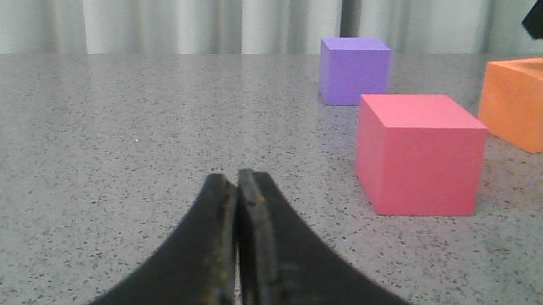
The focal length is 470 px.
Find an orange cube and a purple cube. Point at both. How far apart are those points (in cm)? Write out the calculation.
Orange cube: at (511, 94), depth ≈ 39.8 cm
Purple cube: at (353, 69), depth ≈ 47.7 cm
Offset across the image ≈ 11.5 cm
Depth offset = 47.7 - 39.8 = 7.9 cm
Total distance = sqrt(offset across the image^2 + depth offset^2) = sqrt(11.5^2 + 7.9^2) = 14.0 cm
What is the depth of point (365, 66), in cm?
47.6
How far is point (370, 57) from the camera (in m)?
0.472
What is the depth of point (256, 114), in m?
0.467
